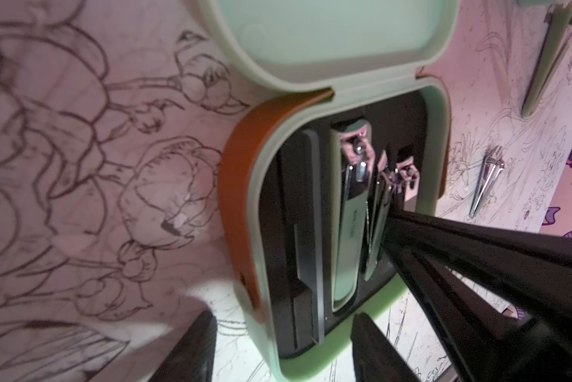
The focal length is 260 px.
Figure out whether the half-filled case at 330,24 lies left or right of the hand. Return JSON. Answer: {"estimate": "right"}
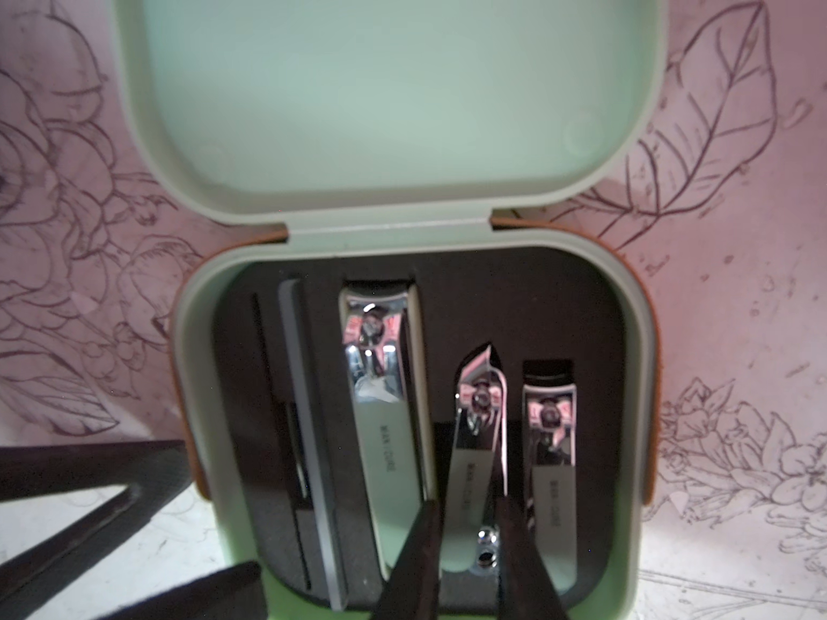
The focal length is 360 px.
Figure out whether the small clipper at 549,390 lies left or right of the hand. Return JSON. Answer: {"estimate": "right"}
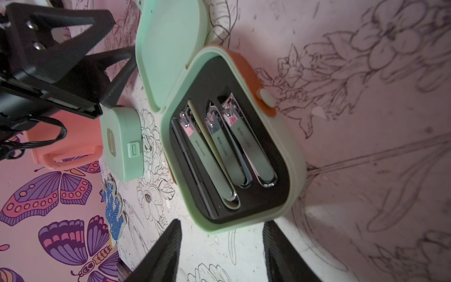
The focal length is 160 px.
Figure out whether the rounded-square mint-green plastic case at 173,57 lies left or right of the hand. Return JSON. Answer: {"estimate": "left"}
